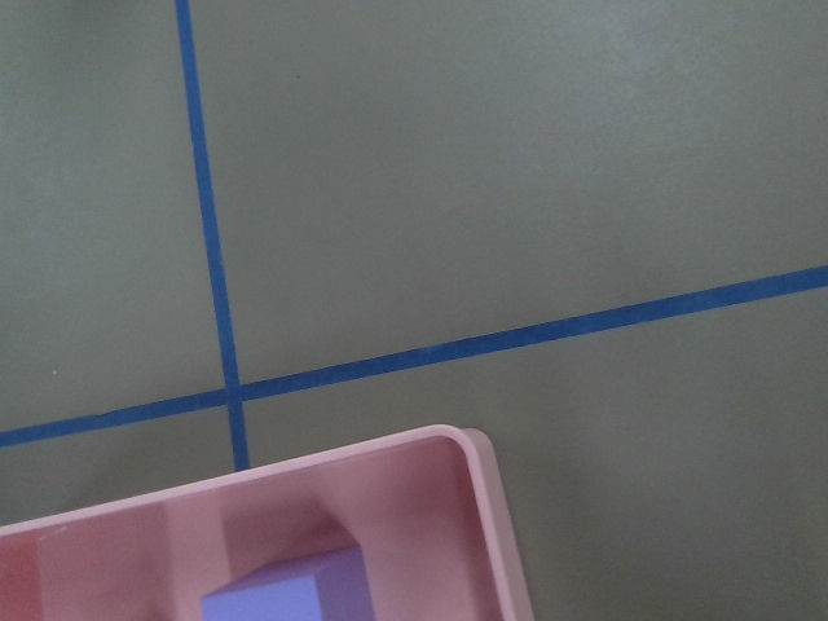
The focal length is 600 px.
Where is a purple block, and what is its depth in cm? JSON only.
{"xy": [320, 588], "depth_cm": 27.9}
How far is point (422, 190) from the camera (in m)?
0.347
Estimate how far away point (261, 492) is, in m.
0.350
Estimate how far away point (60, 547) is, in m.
0.380
